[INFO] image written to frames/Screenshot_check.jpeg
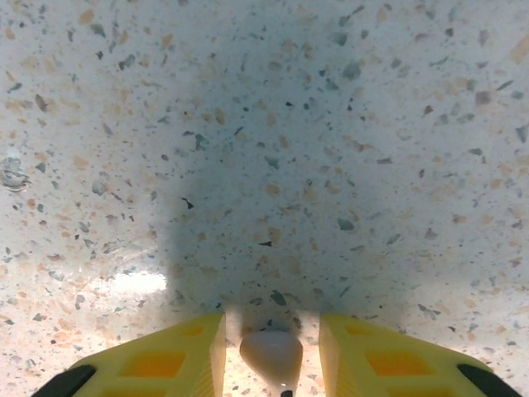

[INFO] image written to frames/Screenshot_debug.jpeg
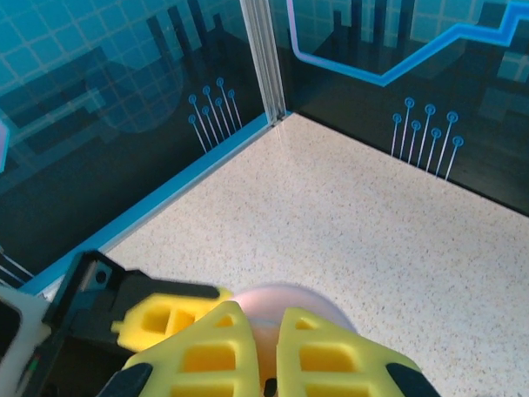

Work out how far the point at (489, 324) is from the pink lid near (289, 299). 46.1 centimeters
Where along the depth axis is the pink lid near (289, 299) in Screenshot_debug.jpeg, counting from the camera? 10.4 centimeters
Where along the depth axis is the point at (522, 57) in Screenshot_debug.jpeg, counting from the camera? 41.6 centimeters
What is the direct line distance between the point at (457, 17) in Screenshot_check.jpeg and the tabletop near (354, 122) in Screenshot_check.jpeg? 2.9 centimeters
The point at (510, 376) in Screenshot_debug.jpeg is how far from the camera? 40.0 centimeters
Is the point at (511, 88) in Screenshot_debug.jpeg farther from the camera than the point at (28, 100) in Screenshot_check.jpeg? yes
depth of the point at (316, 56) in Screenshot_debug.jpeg 67.1 centimeters
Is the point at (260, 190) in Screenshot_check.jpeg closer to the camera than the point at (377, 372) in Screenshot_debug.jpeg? no
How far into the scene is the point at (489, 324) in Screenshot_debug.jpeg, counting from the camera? 44.0 centimeters
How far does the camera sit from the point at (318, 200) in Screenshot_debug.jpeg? 63.1 centimeters
